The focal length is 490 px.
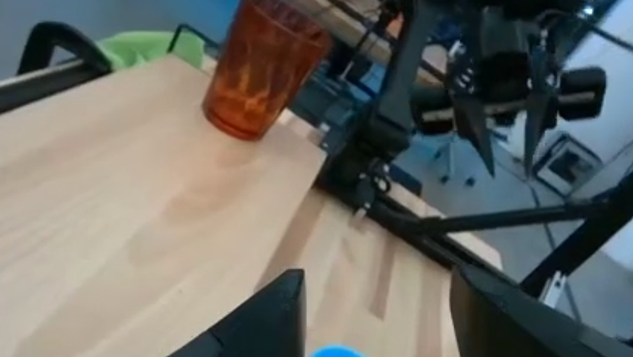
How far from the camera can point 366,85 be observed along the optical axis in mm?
3406

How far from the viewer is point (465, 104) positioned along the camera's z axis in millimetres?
512

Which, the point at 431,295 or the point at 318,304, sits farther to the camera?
the point at 431,295

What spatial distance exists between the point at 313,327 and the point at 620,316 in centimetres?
431.7

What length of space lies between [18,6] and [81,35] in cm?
242.0

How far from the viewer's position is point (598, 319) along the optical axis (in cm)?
361.9

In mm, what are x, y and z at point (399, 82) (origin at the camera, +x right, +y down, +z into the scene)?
(127, -144, 748)

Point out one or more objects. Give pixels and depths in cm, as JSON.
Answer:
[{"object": "orange cup", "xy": [258, 64], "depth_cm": 42.4}]

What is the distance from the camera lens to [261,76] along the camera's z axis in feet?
1.41

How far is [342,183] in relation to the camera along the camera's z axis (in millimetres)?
801

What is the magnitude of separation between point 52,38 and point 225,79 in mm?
366

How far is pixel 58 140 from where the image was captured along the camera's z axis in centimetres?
33.1

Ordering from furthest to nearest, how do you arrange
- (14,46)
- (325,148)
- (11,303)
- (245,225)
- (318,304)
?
(14,46) → (325,148) → (318,304) → (245,225) → (11,303)

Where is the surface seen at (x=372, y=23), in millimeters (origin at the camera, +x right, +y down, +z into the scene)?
(253, -687, 2218)

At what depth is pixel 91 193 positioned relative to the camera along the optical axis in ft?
1.01

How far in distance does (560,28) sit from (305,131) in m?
0.52

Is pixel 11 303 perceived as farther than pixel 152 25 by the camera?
No

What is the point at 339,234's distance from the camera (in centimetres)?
72.6
